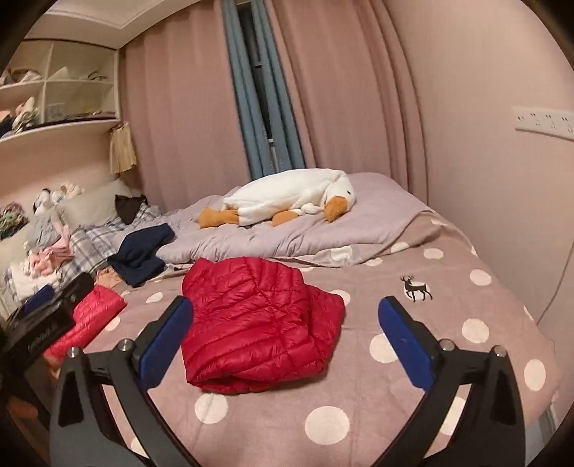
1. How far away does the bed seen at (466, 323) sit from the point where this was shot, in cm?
31.5 cm.
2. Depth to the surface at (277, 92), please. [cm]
126.5 cm.
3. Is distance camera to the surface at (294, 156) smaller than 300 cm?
Yes.
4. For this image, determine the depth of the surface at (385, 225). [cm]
71.1 cm.
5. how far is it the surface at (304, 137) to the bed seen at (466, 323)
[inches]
53.5 in.
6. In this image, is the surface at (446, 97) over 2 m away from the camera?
No.
